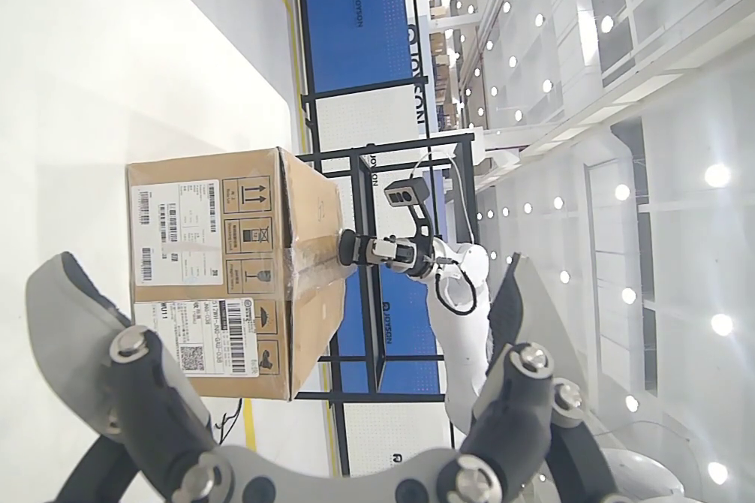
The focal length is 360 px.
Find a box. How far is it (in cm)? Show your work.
Position in the image: (236, 272)
Opposite edges: (237, 153), (246, 396)
Size in the image = sqrt((246 - 237)^2 + (396 - 153)^2) = 243 px
True size ≈ 23.0 cm
Depth = focal length * true size / size in the image = 360 * 23.0 / 243 = 34.1 cm
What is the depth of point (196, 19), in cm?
50.0
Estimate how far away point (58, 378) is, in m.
0.076
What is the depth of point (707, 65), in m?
3.191
